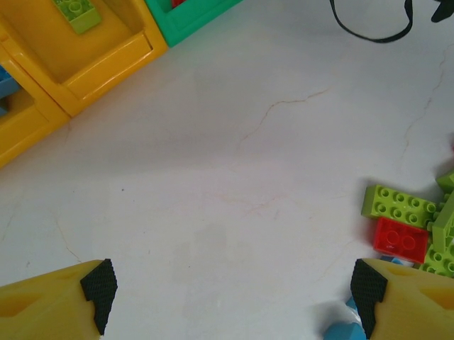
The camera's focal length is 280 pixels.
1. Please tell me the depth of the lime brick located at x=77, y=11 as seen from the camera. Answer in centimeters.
29.3 centimeters
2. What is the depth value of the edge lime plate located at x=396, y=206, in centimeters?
27.4 centimeters
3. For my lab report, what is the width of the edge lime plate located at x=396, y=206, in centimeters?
2.8 centimeters
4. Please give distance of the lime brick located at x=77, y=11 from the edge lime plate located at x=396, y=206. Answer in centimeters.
38.6 centimeters
